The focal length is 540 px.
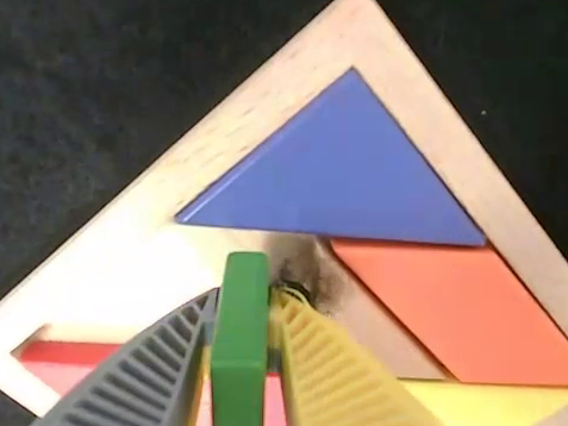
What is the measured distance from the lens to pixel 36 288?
4.56 inches

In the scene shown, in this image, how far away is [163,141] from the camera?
105 millimetres

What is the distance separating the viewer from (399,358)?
13.1 centimetres

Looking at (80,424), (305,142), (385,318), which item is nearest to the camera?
(80,424)

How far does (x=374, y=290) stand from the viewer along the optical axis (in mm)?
120

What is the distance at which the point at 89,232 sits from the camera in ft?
0.363

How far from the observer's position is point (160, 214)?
110 mm

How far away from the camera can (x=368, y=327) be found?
0.127m

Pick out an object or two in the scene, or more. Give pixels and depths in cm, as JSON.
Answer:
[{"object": "orange parallelogram", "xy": [464, 312], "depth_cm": 12.2}, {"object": "big blue triangle", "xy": [342, 171], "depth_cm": 10.7}]

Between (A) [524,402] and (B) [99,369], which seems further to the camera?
(A) [524,402]

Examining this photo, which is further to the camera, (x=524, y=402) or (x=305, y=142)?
(x=524, y=402)

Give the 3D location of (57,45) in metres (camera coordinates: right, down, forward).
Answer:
(-0.041, -0.030, 0.097)

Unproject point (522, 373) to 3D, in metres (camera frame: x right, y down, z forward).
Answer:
(0.056, 0.038, 0.130)

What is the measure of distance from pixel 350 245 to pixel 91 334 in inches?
2.53

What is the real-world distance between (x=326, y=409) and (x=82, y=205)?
0.206 feet

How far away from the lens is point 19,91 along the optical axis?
0.100 meters

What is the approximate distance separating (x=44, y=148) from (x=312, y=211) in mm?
54

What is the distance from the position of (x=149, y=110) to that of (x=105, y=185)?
0.019 metres
